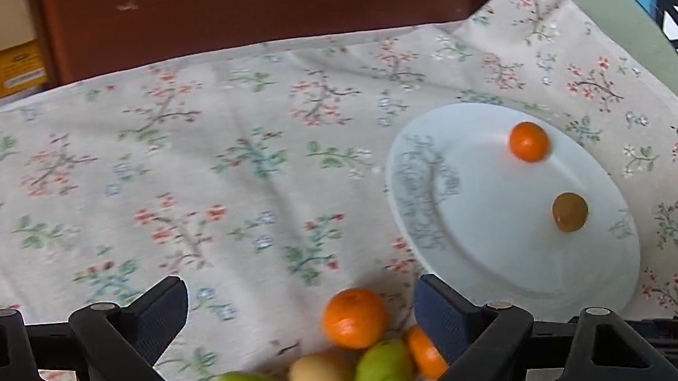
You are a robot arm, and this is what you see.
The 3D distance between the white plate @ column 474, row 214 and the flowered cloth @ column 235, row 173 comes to 161 millimetres.
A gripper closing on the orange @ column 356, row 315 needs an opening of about 33 millimetres.
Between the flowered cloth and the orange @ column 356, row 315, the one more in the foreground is the orange.
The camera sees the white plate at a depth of 287 millimetres.
